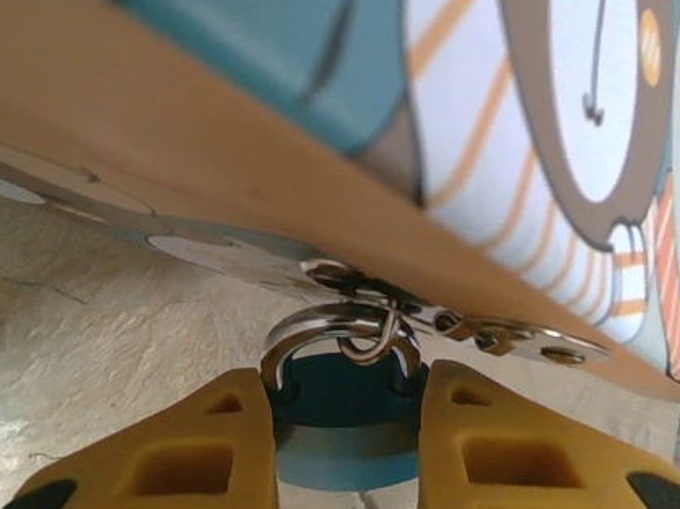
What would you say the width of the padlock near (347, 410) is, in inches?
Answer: 0.8 inches.
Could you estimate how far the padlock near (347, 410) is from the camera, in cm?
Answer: 8.7 centimeters.
